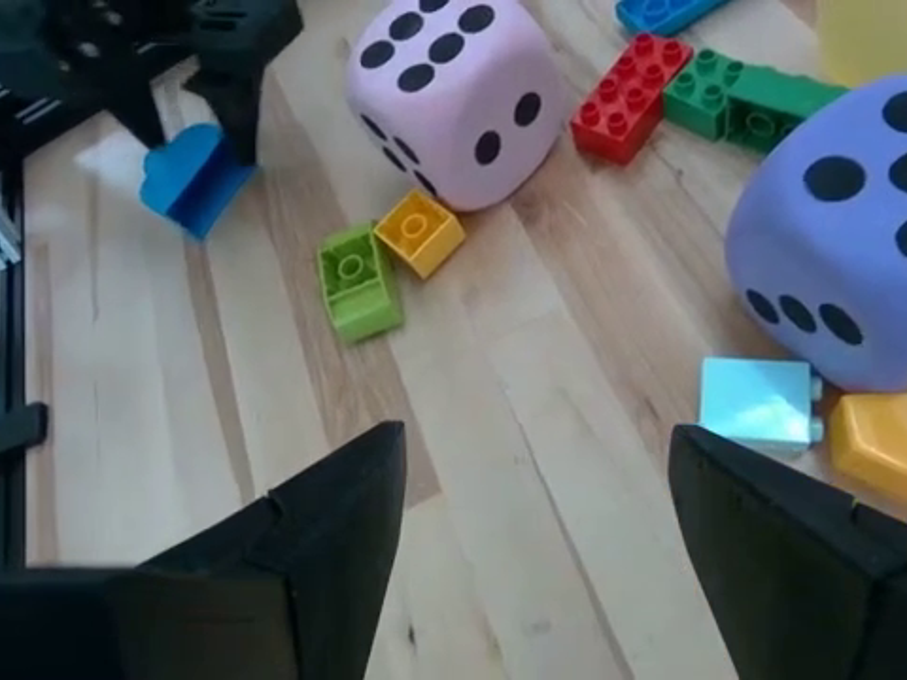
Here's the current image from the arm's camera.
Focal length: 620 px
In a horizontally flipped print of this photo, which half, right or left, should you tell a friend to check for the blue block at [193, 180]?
Right.
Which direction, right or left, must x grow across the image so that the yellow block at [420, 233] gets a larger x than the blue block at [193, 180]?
Right.
